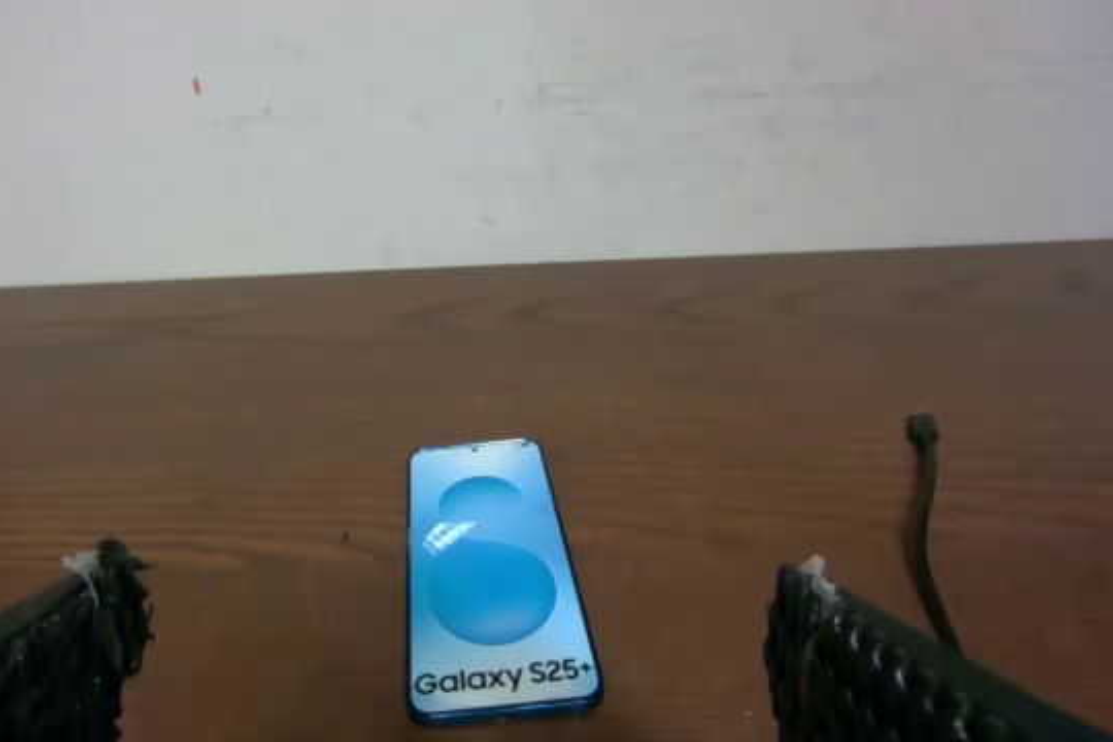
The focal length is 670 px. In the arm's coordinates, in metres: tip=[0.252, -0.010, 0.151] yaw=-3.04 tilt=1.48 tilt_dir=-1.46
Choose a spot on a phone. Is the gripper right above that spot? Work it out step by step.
Phone: pixel (499, 637)
Going straight down, the gripper lands: below the image
Error right in the image: about 0.008 m
Error up in the image: about 0.111 m
Image right, in the arm's axes = (cos(yaw), sin(yaw)) = (cos(-3.04), sin(-3.04)) = (-0.995, -0.101)
Image up, in the arm's axes = (-sin(yaw), cos(yaw)) = (0.101, -0.995)
Move = error right * image right + error up * image up = 0.008 * (-0.995, -0.101) + 0.111 * (0.101, -0.995) = (0.003, -0.111) m
New position = tip + move = (0.252, -0.010) + (0.003, -0.111) = (0.255, -0.121) m
Distance to move = sqrt(0.003^2 + (-0.111)^2) = 0.111 m
Lined up (within 0.02 m)? 0.111 >= 0.02, so no
